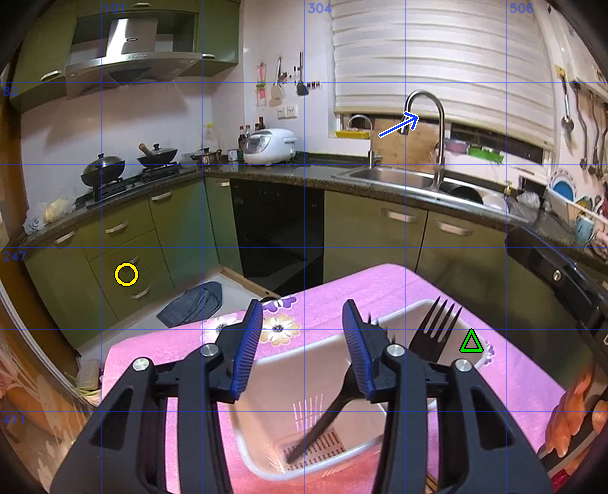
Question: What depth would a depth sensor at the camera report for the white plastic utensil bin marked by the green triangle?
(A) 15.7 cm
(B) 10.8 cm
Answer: B

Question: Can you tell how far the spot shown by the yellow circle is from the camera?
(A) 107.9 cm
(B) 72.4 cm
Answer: A

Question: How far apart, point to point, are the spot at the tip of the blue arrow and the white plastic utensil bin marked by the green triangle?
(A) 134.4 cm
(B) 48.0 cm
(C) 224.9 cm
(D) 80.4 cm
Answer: A

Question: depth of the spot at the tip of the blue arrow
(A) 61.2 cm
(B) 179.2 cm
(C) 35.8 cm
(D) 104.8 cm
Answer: D

